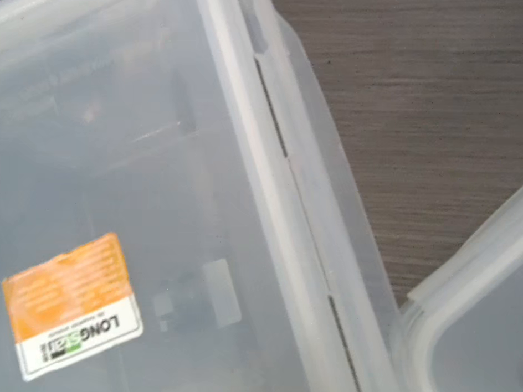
the orange sticker seen at 71,301 range from camera:
13.5 cm
grip width for the orange sticker seen at 71,301:
4.3 cm
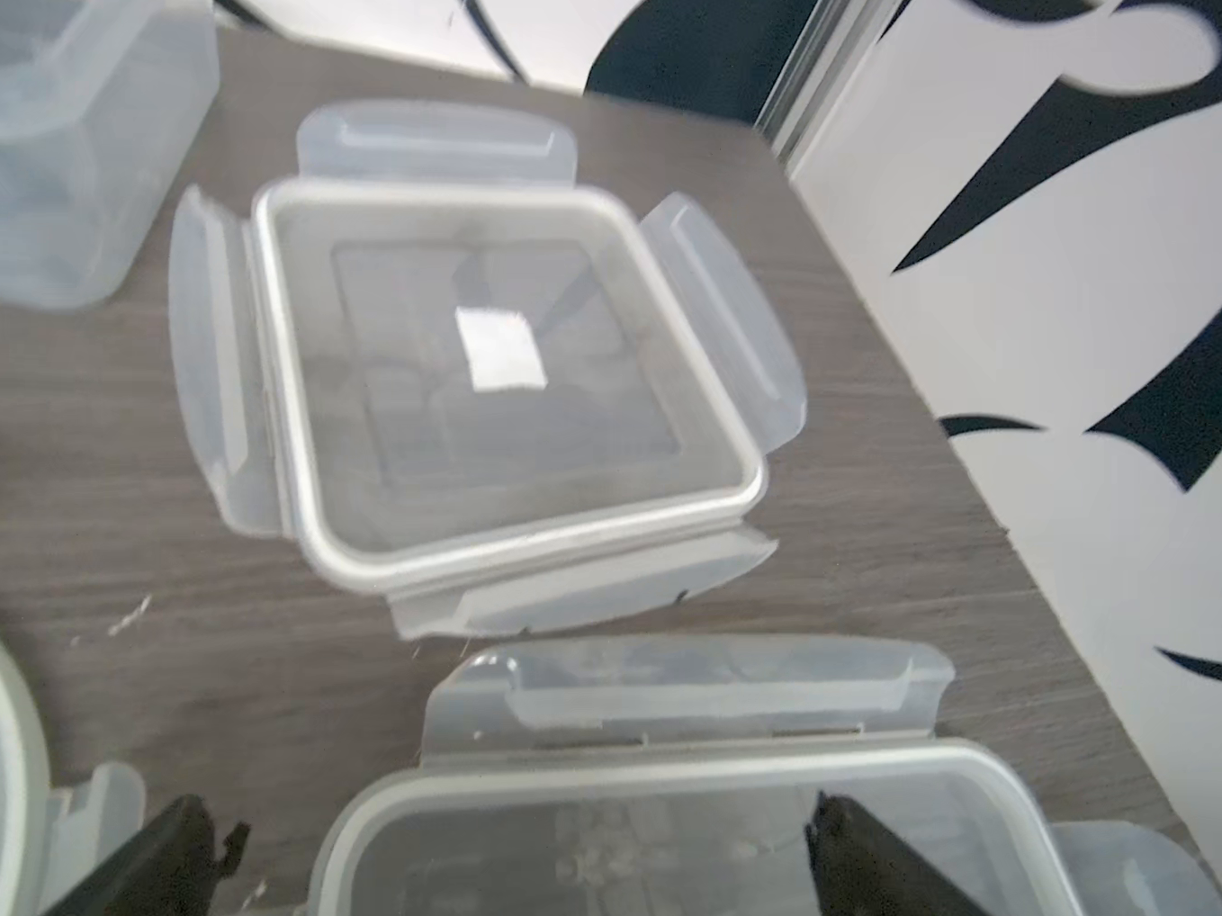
the white sticker seen at 495,332 range from camera:
23.6 cm
grip width for the white sticker seen at 495,332:
2.8 cm
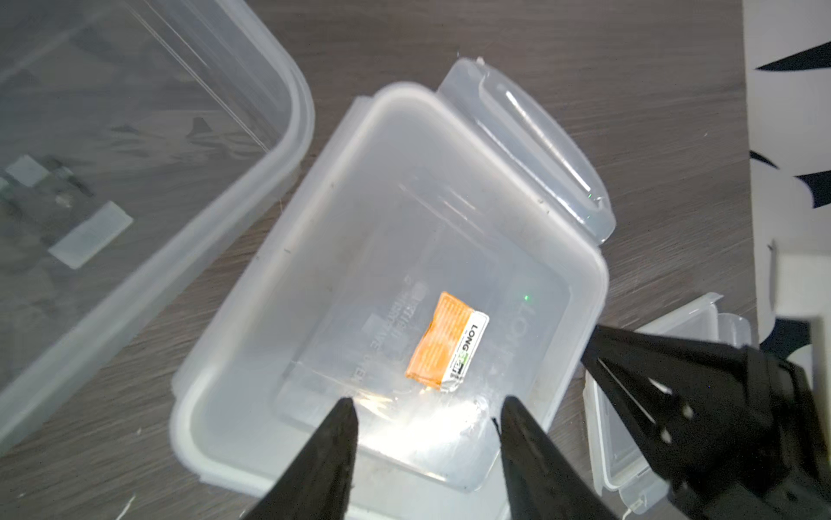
the white sticker seen at 93,233 range from camera:
15.3 cm
